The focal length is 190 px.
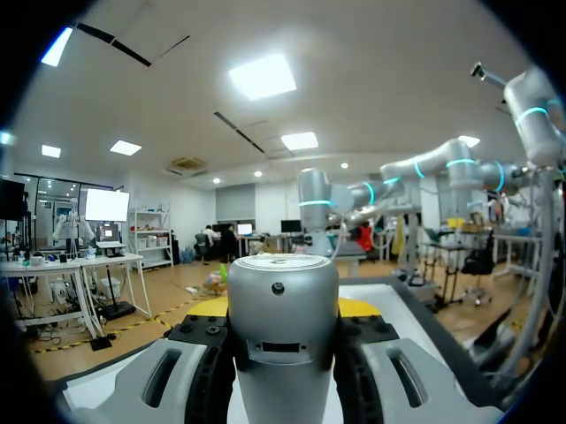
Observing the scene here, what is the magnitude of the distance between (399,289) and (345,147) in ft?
11.60

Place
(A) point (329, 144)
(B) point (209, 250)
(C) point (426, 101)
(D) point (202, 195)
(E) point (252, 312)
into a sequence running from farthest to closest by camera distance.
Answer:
(D) point (202, 195)
(B) point (209, 250)
(A) point (329, 144)
(C) point (426, 101)
(E) point (252, 312)

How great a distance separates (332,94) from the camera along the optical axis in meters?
1.97

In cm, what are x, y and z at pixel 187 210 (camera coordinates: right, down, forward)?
(-309.0, -24.2, 520.0)

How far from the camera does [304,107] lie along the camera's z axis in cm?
226.2

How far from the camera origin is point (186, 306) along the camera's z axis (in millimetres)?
2003

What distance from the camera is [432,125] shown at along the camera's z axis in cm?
220.1

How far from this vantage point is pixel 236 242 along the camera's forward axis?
5498 mm

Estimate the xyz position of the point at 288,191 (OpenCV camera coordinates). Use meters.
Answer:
(0.043, -0.808, 5.514)

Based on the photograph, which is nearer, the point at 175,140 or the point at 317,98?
the point at 317,98

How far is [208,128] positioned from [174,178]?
2987 millimetres

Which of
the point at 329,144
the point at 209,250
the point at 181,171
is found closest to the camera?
the point at 329,144

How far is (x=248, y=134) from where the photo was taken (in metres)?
2.96

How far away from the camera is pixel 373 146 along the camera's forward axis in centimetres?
339.2

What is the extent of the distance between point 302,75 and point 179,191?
15.893 ft

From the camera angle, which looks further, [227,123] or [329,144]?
[329,144]

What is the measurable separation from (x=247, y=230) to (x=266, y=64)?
4.81 m

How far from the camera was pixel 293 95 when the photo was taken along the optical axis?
2003 millimetres

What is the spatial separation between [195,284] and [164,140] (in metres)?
2.69

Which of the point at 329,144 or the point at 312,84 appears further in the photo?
the point at 329,144

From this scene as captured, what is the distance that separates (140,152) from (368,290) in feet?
14.12

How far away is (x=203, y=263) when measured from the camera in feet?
15.75

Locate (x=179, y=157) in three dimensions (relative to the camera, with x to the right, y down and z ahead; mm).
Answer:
(-2359, -1340, 3483)
